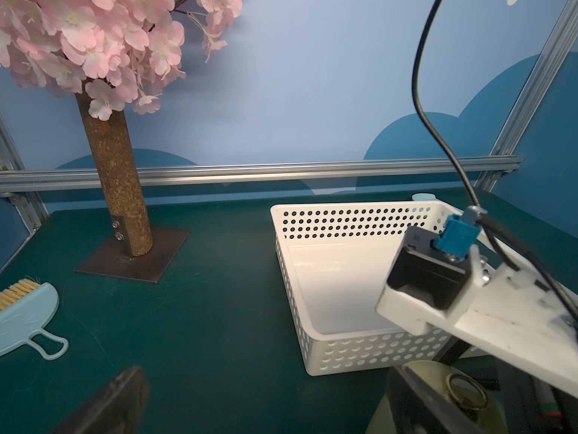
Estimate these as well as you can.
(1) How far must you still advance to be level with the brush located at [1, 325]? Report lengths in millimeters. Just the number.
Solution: 167
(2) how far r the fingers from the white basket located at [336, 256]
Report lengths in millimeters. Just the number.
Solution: 366
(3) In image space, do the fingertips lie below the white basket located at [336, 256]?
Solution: yes
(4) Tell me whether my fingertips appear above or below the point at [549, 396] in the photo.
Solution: above
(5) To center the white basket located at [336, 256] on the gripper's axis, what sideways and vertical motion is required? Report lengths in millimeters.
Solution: right: 120, down: 153
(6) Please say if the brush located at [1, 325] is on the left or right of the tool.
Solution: left
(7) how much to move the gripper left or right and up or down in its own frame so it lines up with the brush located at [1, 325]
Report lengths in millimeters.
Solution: left: 333, down: 154
